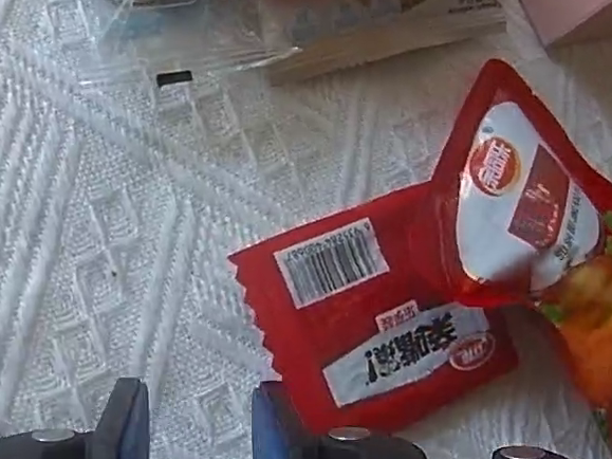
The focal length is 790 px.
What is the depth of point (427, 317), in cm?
20.1
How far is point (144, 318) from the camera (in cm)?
19.1
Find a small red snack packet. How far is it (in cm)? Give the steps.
Location: (365, 340)
Endpoints: (332, 215), (420, 416)
Span in pixels = √((420 − 332)² + (416 − 215)²) = 219 px
Physical span ≈ 5.8 cm
Distance = focal length × physical span / span in pixels = 790 × 5.8 / 219 = 20.9 cm
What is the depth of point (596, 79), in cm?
26.3
